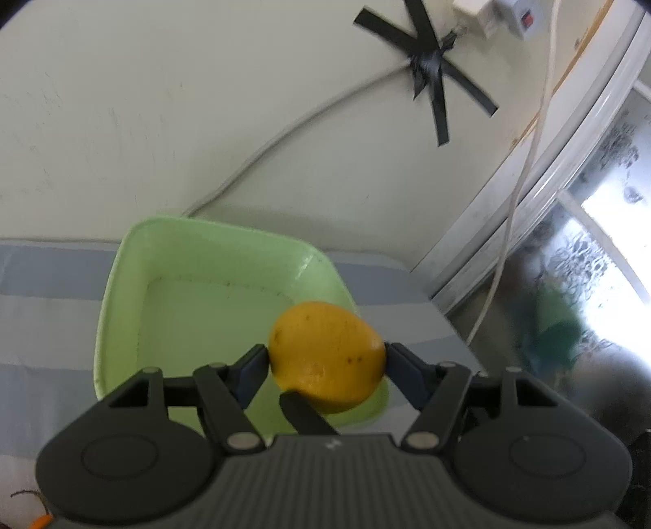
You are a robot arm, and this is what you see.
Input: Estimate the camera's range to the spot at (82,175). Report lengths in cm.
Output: 16.4
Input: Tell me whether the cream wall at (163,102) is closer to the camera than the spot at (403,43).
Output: yes
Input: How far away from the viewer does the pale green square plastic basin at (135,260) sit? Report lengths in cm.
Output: 18.3
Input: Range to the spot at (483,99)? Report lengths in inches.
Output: 11.1
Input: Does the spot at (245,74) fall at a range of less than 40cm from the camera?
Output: yes
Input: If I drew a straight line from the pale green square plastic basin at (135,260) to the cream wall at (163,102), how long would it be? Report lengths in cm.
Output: 11.5
